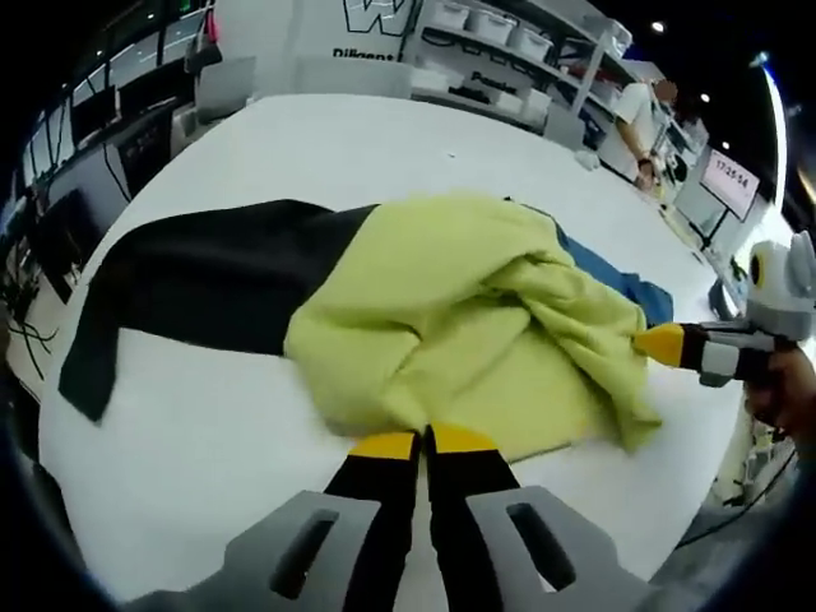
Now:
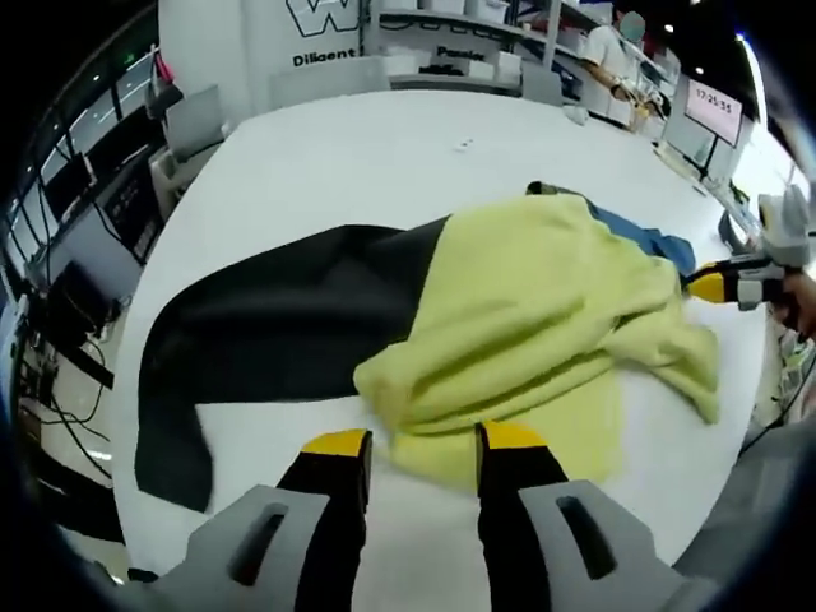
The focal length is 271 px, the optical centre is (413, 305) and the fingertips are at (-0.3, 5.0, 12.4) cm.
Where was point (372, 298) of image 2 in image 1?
[290, 265]
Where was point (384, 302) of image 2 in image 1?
[299, 270]
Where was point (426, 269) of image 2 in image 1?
[345, 246]
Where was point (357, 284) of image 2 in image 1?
[282, 251]
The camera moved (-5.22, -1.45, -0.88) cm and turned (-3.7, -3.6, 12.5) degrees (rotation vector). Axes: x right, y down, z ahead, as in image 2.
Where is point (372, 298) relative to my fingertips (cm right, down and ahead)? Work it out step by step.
In image 1: (290, 265)
Lens distortion: too large to triangulate
Estimated depth ≈ 18.5 cm
Right of the camera = (x - centre x) · depth / focal length = (372 - 413) · 18.5 / 271 = -2.8 cm
Down from the camera = (y - centre y) · depth / focal length = (298 - 305) · 18.5 / 271 = -0.5 cm
Offset = (right, down, depth) - fingertips = (-2.8, -0.5, 18.5) - (-0.3, 5.0, 12.4) = (-2.5, -5.5, 6.1) cm
Between the fingers? no
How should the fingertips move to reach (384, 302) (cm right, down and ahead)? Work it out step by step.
In image 1: (299, 270)
Lens distortion: too large to triangulate
Estimated depth ≈ 18.3 cm
Right of the camera = (x - centre x) · depth / focal length = (384 - 413) · 18.3 / 271 = -2.0 cm
Down from the camera = (y - centre y) · depth / focal length = (302 - 305) · 18.3 / 271 = -0.2 cm
Offset = (right, down, depth) - fingertips = (-2.0, -0.2, 18.3) - (-0.3, 5.0, 12.4) = (-1.7, -5.2, 5.9) cm
Between the fingers? no
